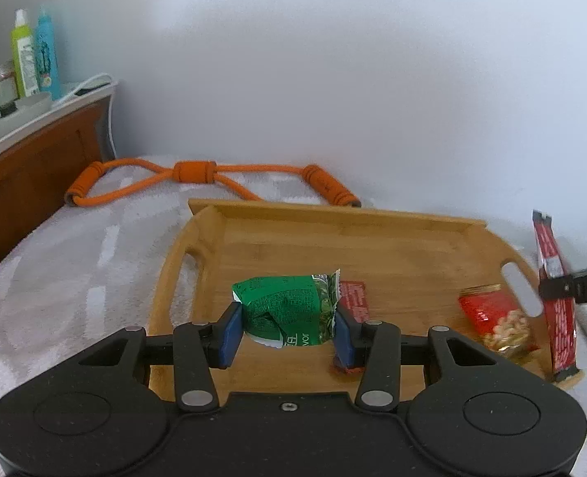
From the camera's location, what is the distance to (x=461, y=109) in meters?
0.333

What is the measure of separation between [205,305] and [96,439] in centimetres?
18.8

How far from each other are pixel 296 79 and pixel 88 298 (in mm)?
363

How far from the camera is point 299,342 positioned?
0.449 ft

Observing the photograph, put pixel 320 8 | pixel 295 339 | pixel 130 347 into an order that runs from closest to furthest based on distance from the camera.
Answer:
pixel 130 347, pixel 295 339, pixel 320 8

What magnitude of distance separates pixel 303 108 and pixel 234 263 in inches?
9.95

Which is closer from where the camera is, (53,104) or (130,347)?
(130,347)

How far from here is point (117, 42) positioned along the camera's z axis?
39.7cm

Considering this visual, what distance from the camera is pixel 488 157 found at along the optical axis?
355 mm

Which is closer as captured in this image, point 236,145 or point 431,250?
point 431,250

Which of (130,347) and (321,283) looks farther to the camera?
(321,283)

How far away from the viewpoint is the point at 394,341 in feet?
0.288

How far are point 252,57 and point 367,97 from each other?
170 millimetres

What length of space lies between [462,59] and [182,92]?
0.417m

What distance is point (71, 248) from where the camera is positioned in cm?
28.2

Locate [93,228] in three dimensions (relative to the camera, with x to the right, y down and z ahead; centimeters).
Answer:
(-23.9, -1.1, 31.0)

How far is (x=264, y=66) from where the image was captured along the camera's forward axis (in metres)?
0.379

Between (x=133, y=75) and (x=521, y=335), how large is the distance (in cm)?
64.1

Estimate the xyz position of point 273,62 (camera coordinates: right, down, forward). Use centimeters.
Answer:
(-2.6, -24.1, 37.2)

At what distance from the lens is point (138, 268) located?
26.3 cm

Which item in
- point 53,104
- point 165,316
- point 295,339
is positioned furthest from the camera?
point 53,104

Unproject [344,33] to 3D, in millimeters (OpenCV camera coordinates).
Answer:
(65, -259, 323)

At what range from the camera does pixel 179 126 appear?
0.475 m
